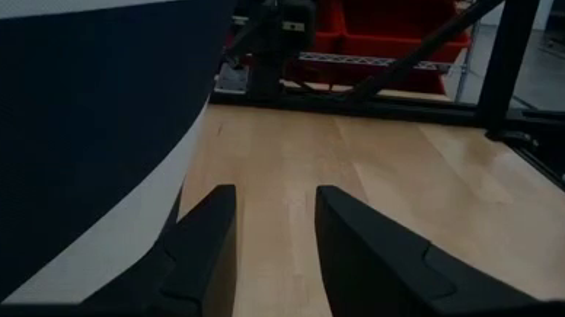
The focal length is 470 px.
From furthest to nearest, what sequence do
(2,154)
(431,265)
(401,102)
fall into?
(401,102), (2,154), (431,265)

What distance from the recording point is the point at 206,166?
52.0cm

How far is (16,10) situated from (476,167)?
23.84 inches

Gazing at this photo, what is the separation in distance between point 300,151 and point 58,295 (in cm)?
46.7

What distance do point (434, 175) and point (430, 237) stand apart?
0.148 m

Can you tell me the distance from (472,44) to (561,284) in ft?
6.095

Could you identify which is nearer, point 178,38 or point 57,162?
point 57,162

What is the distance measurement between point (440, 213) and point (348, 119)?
0.254m

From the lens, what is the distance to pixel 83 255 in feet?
0.449

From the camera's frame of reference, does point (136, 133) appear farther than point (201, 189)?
No

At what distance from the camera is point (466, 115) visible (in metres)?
0.762

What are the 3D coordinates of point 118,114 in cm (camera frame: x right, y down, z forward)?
(-4.6, -1.2, 12.8)

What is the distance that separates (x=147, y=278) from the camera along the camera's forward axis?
63mm

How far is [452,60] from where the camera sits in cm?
206.4

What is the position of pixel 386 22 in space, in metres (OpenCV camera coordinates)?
(0.450, -0.597, 2.072)

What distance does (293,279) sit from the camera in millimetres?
368

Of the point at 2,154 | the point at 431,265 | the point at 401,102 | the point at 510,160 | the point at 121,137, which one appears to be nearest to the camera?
the point at 431,265

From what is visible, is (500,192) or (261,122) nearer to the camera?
(500,192)

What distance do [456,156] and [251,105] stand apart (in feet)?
0.983

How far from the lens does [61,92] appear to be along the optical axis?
102 millimetres

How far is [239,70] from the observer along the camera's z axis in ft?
2.700

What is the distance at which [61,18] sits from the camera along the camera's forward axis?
9.4 centimetres

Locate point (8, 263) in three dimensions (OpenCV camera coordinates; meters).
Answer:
(-0.063, 0.024, 0.104)
